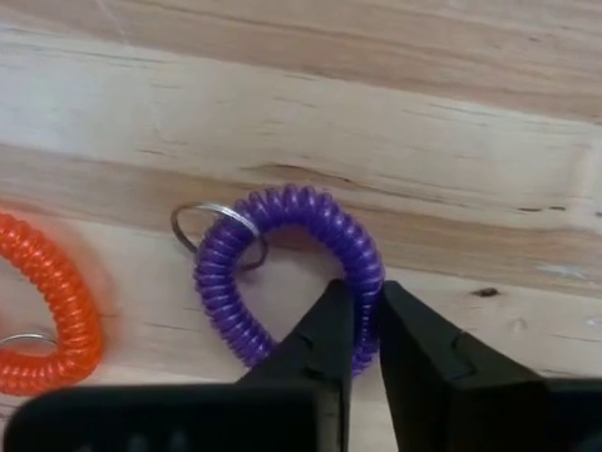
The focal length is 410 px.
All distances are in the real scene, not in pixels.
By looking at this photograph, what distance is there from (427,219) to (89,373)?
0.10 meters

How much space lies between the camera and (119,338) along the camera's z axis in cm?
11.4

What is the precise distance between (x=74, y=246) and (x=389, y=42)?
9.0 centimetres

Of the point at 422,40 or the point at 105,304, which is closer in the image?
the point at 422,40

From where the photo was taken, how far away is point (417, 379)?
7.0cm

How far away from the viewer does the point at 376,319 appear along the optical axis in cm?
9.9

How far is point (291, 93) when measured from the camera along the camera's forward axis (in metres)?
0.09

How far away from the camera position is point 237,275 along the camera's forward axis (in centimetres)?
10.6

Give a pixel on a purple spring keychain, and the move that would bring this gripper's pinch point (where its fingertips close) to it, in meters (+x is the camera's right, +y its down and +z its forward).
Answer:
[222, 283], offset (-0.037, -0.005, -0.007)

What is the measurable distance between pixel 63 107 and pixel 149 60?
0.076 ft

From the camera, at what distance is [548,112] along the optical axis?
0.09 m

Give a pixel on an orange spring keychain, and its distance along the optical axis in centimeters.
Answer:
(8, 301), 11.3 centimeters

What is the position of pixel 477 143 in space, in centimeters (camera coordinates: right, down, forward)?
(4.1, -1.9, 9.2)

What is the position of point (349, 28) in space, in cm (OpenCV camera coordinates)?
(1.0, -4.2, 8.6)

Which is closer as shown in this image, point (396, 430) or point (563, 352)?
point (396, 430)

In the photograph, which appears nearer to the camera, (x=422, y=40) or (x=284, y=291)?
(x=422, y=40)

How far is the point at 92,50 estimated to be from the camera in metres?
0.09

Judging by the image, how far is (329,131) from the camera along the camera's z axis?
93 mm

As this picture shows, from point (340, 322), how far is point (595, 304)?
0.07 meters
